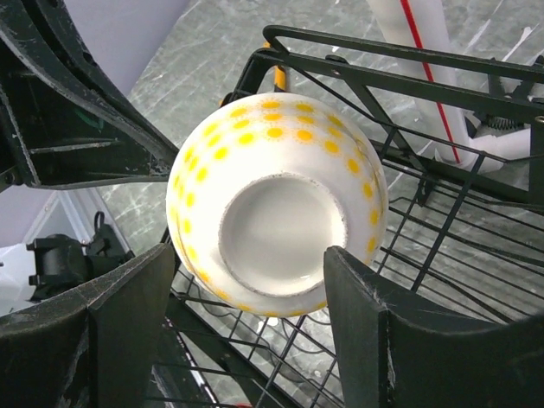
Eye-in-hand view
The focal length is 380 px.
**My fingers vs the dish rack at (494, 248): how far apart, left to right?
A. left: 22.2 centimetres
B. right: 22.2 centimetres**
B

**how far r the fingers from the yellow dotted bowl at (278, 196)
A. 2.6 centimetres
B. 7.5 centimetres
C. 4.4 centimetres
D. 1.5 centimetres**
A

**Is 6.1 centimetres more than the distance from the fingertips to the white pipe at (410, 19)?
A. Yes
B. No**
B

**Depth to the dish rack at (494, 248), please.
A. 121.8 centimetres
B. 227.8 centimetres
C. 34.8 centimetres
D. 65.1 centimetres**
C

